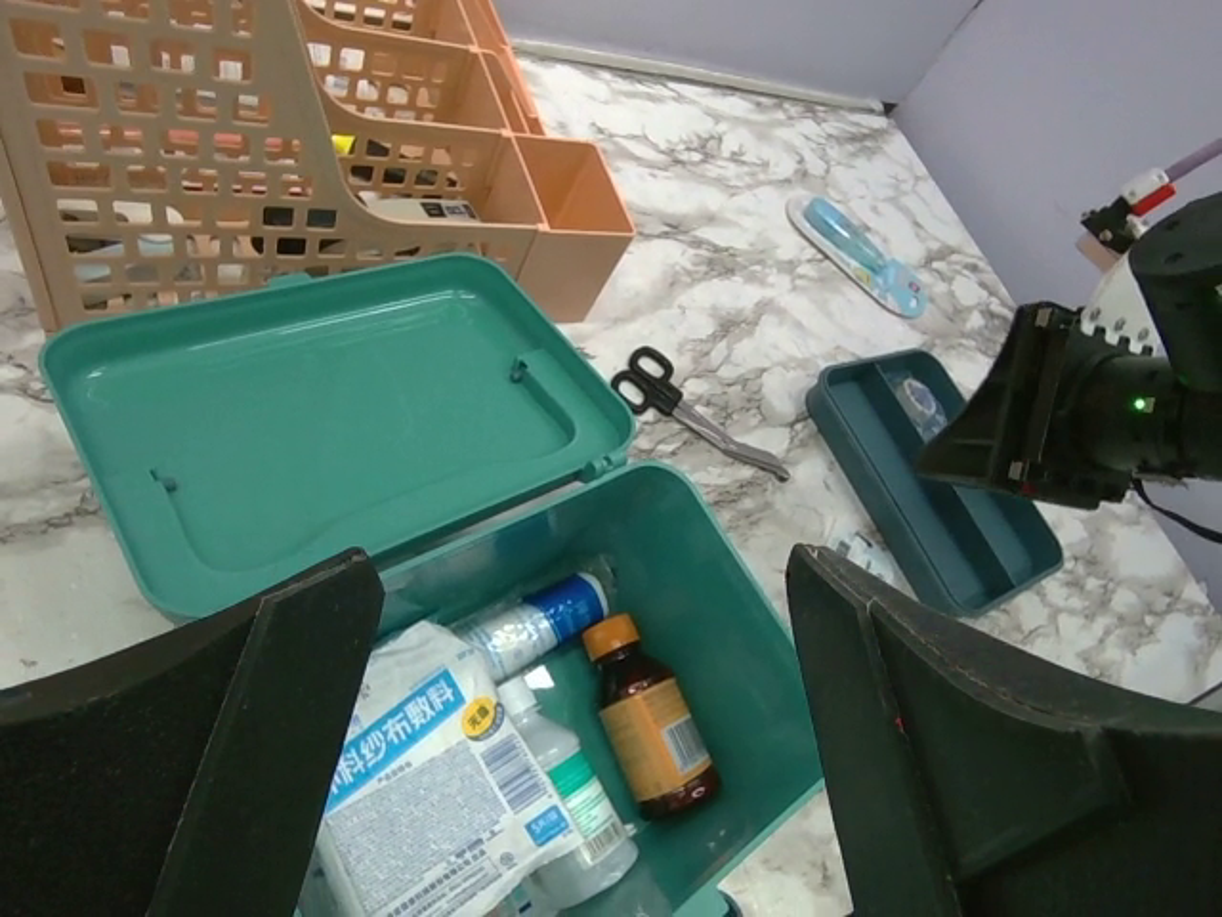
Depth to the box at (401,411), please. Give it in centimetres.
35.3 cm
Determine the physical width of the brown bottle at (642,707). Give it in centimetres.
4.1 cm
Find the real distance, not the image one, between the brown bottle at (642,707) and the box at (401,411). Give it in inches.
7.3 in
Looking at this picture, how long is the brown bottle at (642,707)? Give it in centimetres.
10.0 cm
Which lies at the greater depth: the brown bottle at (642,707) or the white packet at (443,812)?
The brown bottle
